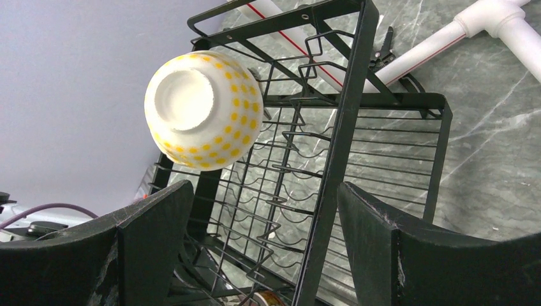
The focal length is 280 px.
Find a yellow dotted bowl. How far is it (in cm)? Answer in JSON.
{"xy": [203, 100], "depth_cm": 22.9}
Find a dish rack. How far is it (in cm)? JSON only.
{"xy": [289, 219], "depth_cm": 47.0}
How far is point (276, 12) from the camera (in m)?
0.25
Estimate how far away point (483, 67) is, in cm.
33.8
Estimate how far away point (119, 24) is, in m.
0.67
